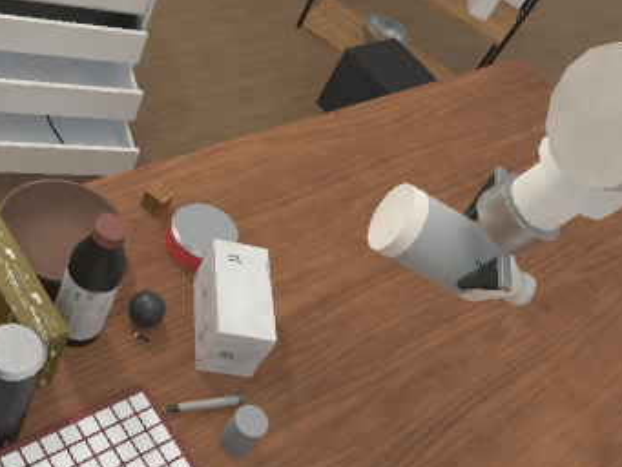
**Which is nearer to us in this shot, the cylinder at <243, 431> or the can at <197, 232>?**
The cylinder

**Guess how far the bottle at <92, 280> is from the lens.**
713 millimetres

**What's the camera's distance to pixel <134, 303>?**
820 millimetres

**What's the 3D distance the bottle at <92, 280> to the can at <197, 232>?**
217 millimetres

